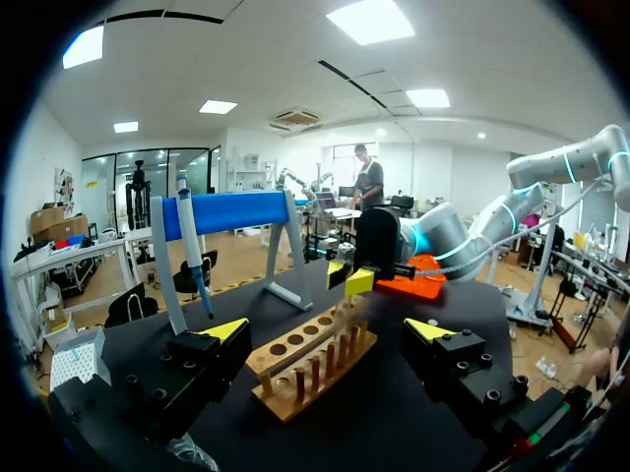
Q1. Is pixel (490, 312) nearer than 0.8 m to the camera or not?
A1. Yes

Q2. How far away does pixel (269, 404) sit from the point where this was shot?
A2. Approximately 0.21 m

Q3. Identify the one closer to the camera: pixel (211, 189) or pixel (326, 94).
A3. Pixel (326, 94)

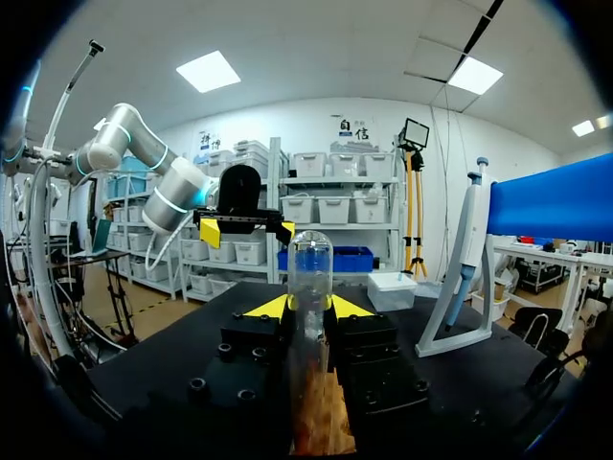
Q4. Is pixel (319, 125) nearer than 4.6 m to the camera or not?
A4. Yes

Q5. How far away does pixel (250, 296) sit from the point where this was shot?
A5. Approximately 0.55 m

Q6. Identify the one closer to the camera: pixel (288, 103) or pixel (230, 255).
A6. Pixel (230, 255)

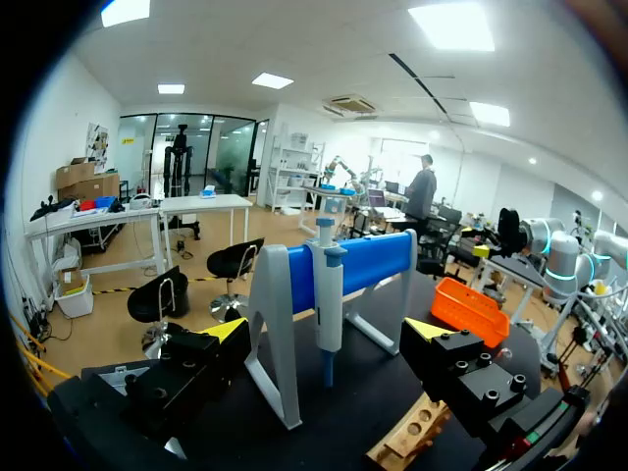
Q7. Is pixel (385, 96) nearer than 1.9 m to the camera or not?
A7. No

Q8. How far away does pixel (236, 310) sit from the point where this was shot?
A8. Approximately 1.46 m

Q9. Identify the one closer to the camera: pixel (449, 107) or the pipette located at (329, 304).
A9. The pipette located at (329, 304)

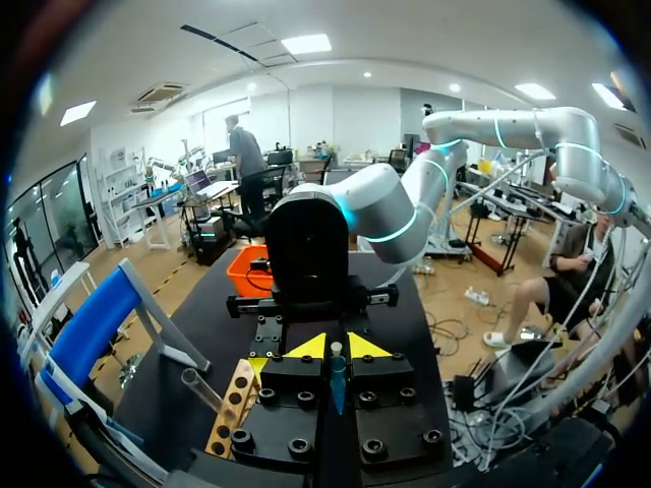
Q10. Is pixel (268, 76) nearer than 7 m to the camera or not?
A10. Yes

Q11. How far away does pixel (462, 328) sit from the point where this was shot?
A11. Approximately 1.31 m

Q12. Identify the one closer to the camera: pixel (467, 376) or pixel (330, 108).
A12. Pixel (467, 376)

